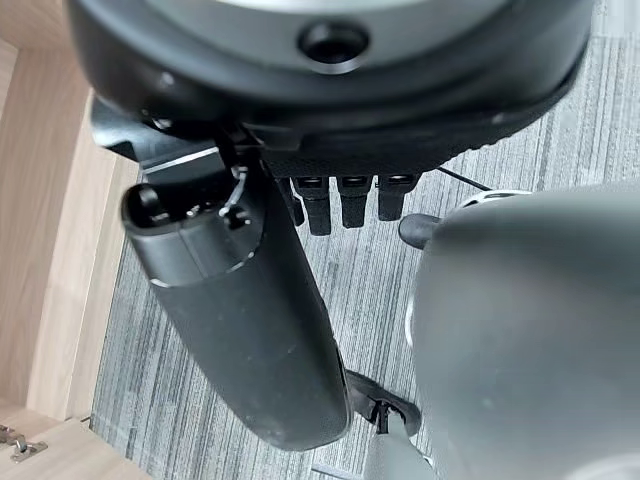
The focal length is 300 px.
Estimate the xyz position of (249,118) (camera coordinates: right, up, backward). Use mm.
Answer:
(-12, 22, -51)

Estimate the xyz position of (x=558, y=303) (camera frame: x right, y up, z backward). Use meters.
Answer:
(0.052, -0.011, -0.066)

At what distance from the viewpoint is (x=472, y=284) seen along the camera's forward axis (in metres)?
0.081

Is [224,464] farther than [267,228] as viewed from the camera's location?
Yes

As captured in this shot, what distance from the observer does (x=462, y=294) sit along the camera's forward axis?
0.269ft

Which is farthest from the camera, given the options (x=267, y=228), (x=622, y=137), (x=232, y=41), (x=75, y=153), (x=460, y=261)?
(x=75, y=153)

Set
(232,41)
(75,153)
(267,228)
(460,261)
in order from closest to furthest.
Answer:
1. (232,41)
2. (267,228)
3. (460,261)
4. (75,153)

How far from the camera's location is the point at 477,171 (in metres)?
0.549

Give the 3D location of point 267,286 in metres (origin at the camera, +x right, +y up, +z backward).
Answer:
(-0.011, -0.007, -0.063)

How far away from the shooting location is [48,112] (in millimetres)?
626

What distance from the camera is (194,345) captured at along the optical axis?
65 millimetres

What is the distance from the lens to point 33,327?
618mm

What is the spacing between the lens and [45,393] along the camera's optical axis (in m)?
0.609

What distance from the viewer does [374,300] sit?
1.889ft

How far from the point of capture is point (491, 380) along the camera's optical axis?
70 millimetres

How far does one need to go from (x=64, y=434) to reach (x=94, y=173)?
0.509 meters

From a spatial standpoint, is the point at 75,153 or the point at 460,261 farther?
the point at 75,153

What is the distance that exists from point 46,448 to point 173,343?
0.263m

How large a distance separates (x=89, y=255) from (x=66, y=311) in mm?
124

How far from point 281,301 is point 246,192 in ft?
0.081

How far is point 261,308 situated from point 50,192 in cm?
78.4

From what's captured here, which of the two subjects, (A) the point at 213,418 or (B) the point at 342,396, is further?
(A) the point at 213,418

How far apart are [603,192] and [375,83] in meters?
0.077
